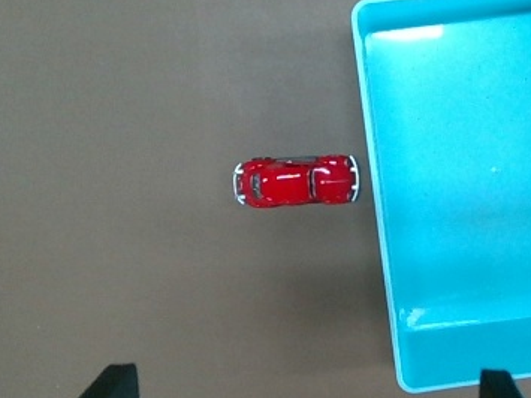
(1) If the image centre were the origin and the x-axis pointed right, would the blue box at (519, 103)'s x value be negative or positive?
A: negative
B: positive
Solution: B
(2) Sliding the blue box at (519, 103) straight sideways out of the frame, which way is the longer trip, right or left?
A: right
B: left
Solution: B
